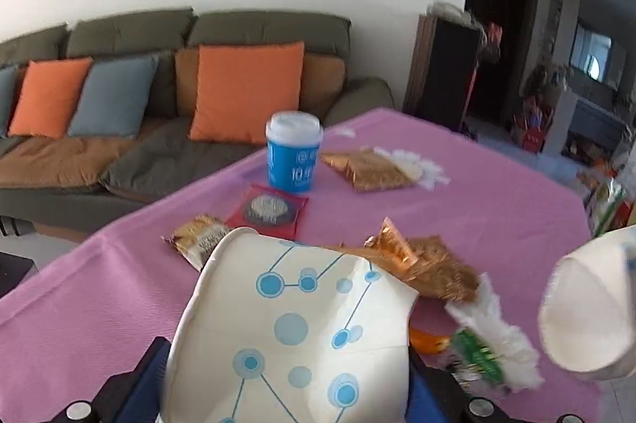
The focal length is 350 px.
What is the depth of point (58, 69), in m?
1.265
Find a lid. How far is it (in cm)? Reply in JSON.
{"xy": [294, 126], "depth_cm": 31.7}
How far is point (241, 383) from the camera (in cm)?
9.8
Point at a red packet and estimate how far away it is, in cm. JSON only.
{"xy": [271, 210], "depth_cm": 31.9}
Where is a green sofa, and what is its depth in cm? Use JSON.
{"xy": [166, 96], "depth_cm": 137.0}
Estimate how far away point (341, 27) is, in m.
1.291
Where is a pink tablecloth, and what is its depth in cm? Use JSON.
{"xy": [18, 313], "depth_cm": 20.3}
